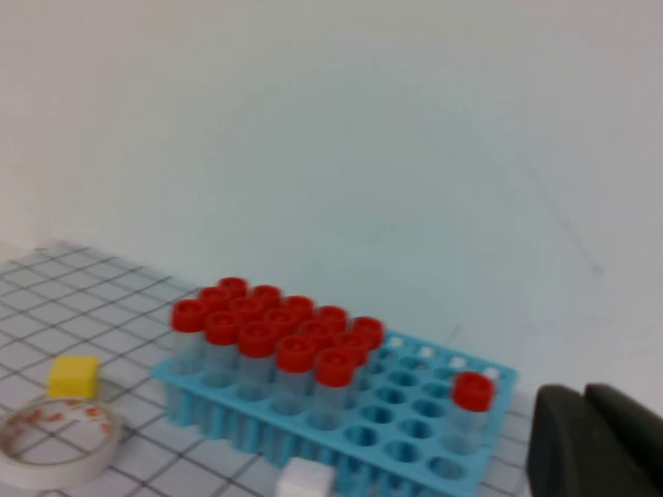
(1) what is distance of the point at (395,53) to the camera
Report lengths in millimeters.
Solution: It's about 582 millimeters away.
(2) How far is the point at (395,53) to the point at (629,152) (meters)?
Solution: The distance is about 0.221 meters.
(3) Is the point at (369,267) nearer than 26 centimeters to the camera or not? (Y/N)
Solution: N
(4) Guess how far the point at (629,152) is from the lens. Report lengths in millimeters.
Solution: Maybe 522 millimeters.
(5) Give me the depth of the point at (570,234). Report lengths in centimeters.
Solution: Depth: 56.0 centimeters.
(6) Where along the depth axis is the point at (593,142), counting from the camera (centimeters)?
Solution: Depth: 53.2 centimeters.
